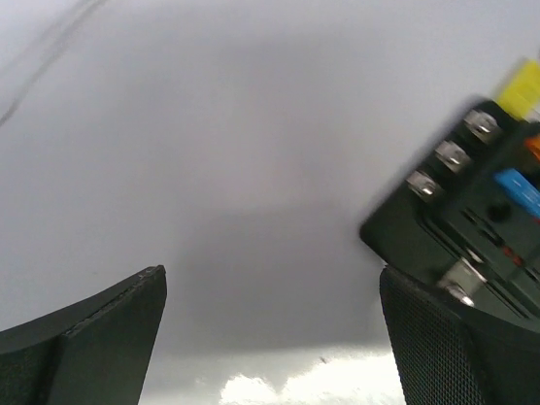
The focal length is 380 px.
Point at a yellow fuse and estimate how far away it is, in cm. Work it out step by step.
Position in the image: (525, 90)
Opposite edges: (512, 79), (538, 101)
Size in pixels = √((538 - 512)² + (101 - 79)²) = 34 px
Physical size ≈ 1.3 cm
Depth = focal length × physical size / size in pixels = 380 × 1.3 / 34 = 14.5 cm
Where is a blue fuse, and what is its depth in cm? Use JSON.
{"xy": [510, 180], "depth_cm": 12.1}
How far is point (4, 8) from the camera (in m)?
0.152
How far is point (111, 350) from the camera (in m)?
0.100
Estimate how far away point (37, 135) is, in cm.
15.6
